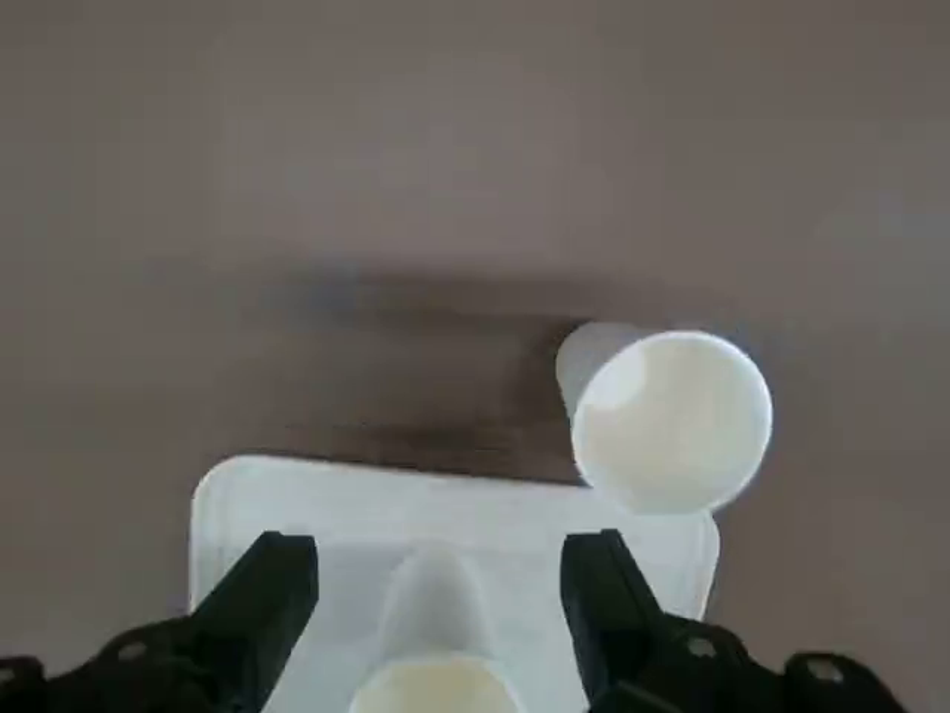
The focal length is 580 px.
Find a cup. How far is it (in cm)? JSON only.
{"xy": [668, 407], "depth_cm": 29.1}
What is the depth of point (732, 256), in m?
0.318
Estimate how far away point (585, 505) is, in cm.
33.9
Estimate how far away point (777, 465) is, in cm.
34.7
